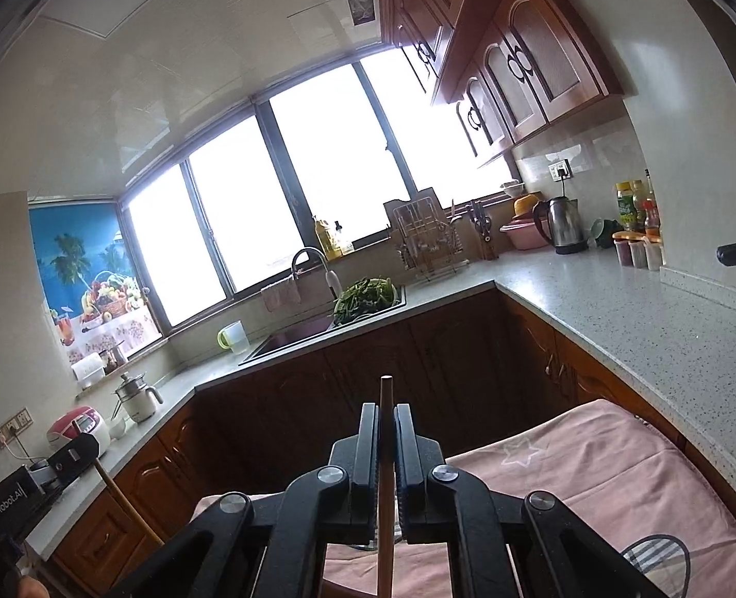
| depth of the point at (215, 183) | 1.88 meters |
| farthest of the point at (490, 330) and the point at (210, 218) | the point at (210, 218) |
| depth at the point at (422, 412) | 1.25 meters |
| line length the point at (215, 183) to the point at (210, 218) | 0.25 meters |
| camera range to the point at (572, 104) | 0.57 meters |
